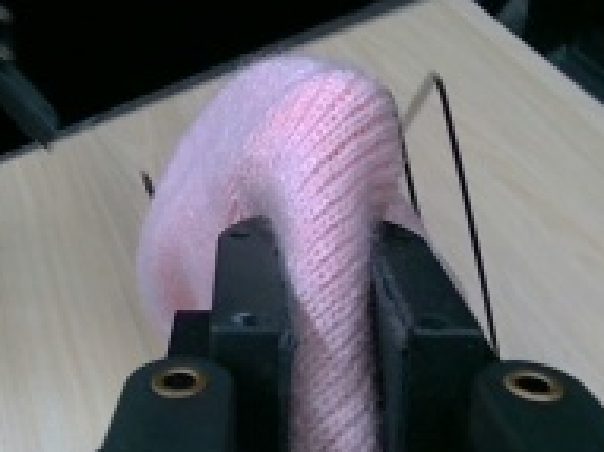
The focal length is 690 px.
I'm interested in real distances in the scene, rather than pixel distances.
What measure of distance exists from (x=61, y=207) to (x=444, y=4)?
41.4 cm

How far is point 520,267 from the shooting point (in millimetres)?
487

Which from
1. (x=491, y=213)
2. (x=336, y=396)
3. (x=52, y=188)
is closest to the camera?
(x=336, y=396)

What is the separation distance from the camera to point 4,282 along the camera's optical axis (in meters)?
0.508

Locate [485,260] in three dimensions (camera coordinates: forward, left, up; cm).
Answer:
(49.3, -12.7, -2.4)

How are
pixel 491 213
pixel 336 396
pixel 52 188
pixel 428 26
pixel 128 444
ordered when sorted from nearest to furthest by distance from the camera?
pixel 128 444 < pixel 336 396 < pixel 491 213 < pixel 52 188 < pixel 428 26

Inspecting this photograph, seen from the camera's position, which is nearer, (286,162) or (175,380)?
(175,380)

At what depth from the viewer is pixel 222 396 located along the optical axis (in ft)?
0.217

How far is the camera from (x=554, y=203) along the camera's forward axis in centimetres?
52.0

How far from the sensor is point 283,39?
143.6cm

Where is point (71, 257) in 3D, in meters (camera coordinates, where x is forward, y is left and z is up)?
(0.518, 0.178, -0.024)

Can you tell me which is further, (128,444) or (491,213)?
(491,213)

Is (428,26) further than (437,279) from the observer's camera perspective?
Yes

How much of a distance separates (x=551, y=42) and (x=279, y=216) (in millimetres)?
1710

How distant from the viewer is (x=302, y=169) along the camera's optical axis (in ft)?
0.312

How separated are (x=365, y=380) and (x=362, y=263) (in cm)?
1.6

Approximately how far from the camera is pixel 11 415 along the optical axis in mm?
439

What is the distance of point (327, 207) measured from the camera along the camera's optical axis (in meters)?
0.093

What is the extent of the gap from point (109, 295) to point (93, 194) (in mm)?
106

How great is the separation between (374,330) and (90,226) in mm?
481

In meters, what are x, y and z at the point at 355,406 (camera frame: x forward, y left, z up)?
(0.084, -0.006, -0.022)

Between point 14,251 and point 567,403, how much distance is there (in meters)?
0.524

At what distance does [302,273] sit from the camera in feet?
0.295
